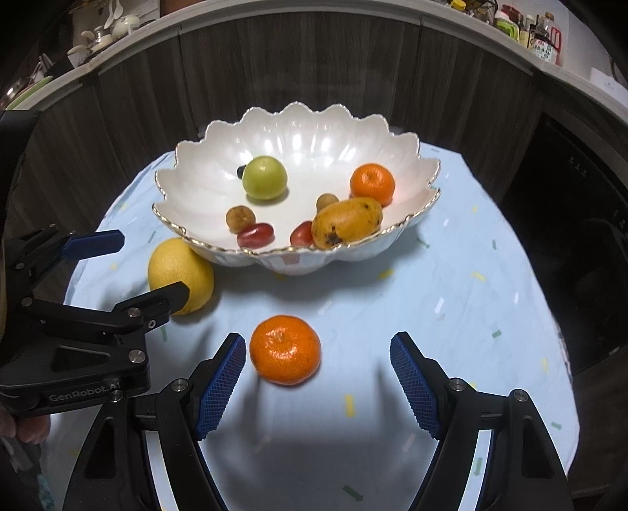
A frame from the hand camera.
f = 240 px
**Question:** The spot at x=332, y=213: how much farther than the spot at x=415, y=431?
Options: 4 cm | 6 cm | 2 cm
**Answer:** 6 cm

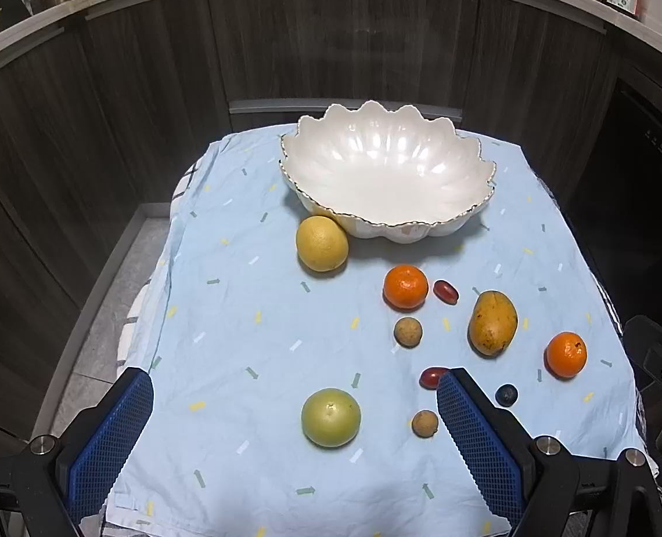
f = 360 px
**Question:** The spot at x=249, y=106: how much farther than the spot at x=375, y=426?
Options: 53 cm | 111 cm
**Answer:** 53 cm

